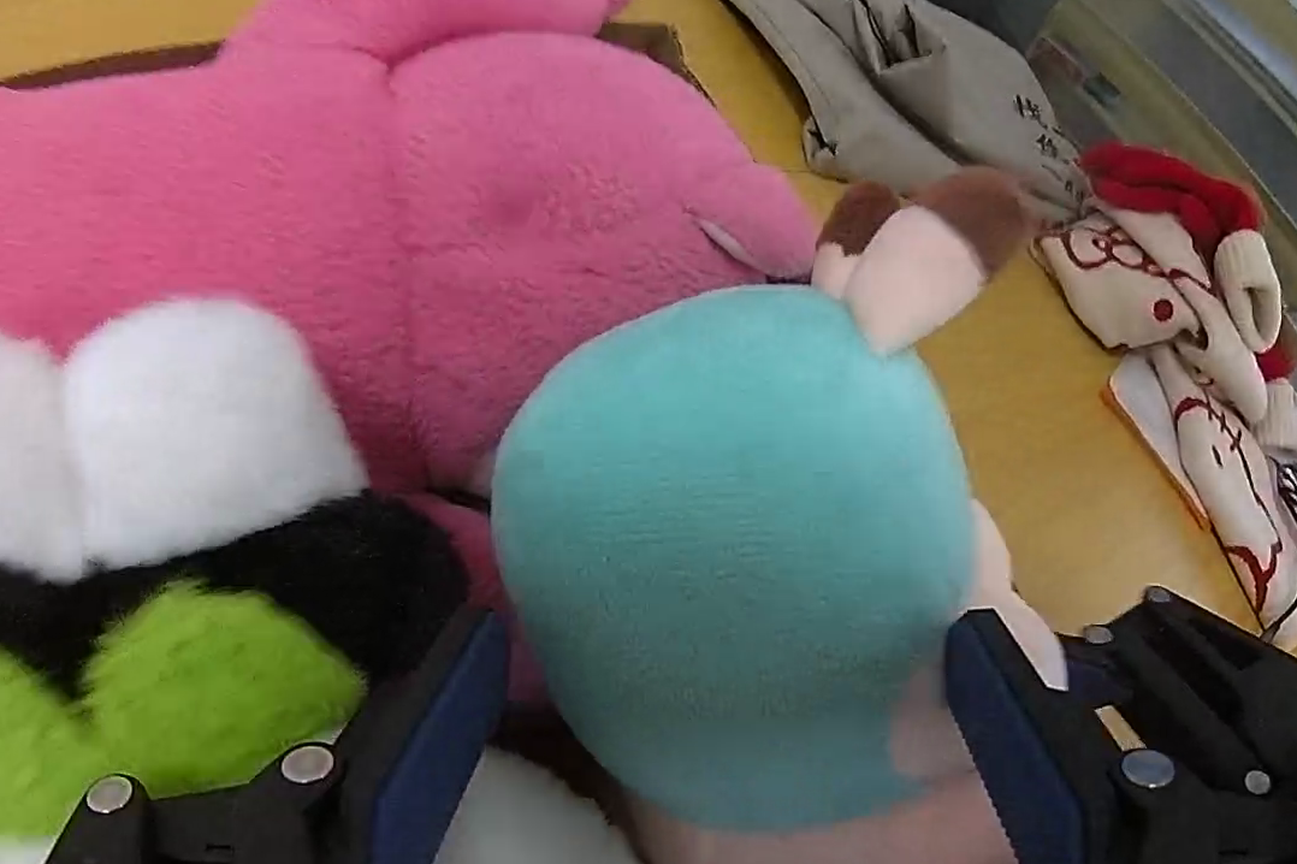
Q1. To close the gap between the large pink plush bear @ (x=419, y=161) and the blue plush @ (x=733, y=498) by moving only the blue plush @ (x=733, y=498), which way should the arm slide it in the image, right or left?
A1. left

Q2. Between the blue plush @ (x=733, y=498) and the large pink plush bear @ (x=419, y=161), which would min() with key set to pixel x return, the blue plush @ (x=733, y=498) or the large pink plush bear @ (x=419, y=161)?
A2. the large pink plush bear

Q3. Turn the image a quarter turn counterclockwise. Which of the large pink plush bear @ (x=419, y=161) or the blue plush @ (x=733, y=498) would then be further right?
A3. the blue plush

